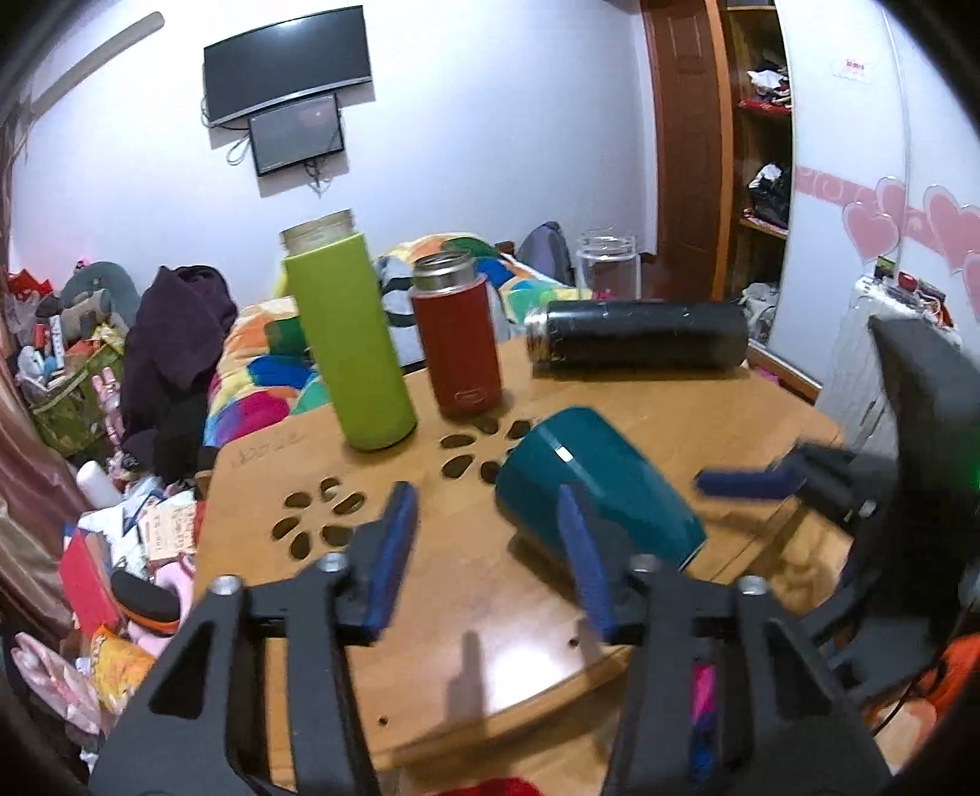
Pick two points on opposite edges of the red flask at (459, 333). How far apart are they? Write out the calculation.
True span ≈ 5.5 cm
Endpoints: (420, 339), (492, 329)
Span in the image = sqrt((492 - 420)^2 + (339 - 329)^2) = 73 px
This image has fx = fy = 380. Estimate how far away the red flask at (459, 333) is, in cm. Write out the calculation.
Depth = focal length * true span / span in the image = 380 * 5.5 / 73 = 28.6 cm
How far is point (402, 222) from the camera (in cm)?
164.8
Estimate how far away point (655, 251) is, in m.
2.396
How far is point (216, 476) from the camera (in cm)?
29.1
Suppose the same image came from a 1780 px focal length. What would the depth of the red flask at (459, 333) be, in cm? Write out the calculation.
Depth = focal length * true span / span in the image = 1780 * 5.5 / 73 = 134.1 cm
